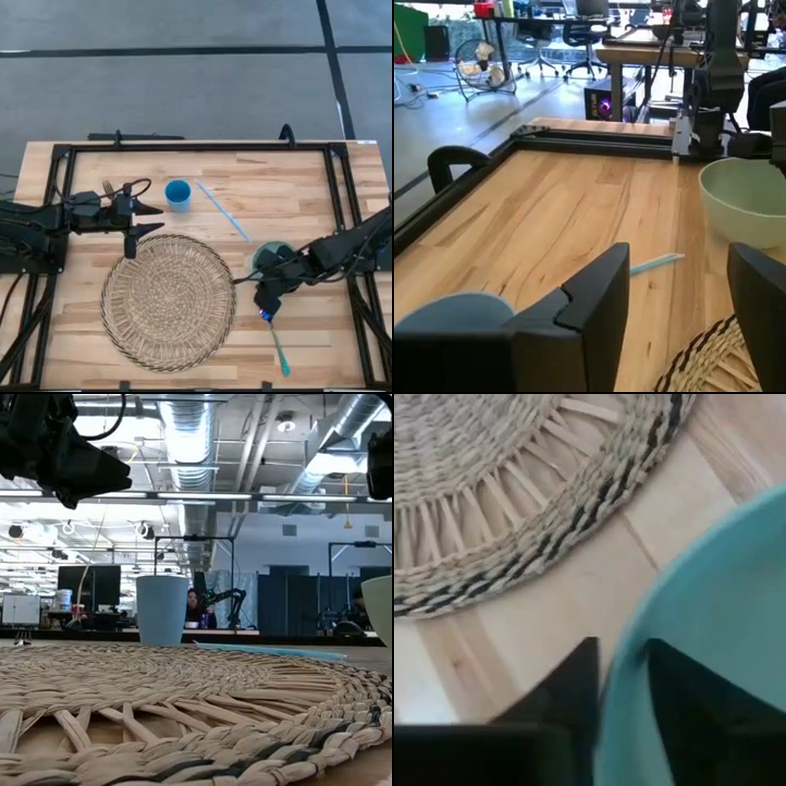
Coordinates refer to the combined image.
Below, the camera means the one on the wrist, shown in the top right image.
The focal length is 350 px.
Please give distance of the surface at column 607, row 54 from the surface at column 441, row 109. In cm, please.
270.5
Camera distance of the surface at column 607, row 54, in cm?
186.0
What's the distance from my viewpoint to the surface at column 545, row 303, in cm?
6.9
What depth would a depth sensor at the camera report for the surface at column 529, row 257, in cm?
44.3
Is it the case that the surface at column 656, row 311 lies farther from the camera than the surface at column 580, row 18? Write 1 for yes and 0 for no.
0
Need depth of the surface at column 613, row 370 from the camera. In cm, please.
8.2
What distance is there between the surface at column 529, row 257 and the surface at column 580, row 18, in cm?
411.1
From where this photo was taken, how far away is the surface at column 441, row 109, in cm?
401.0
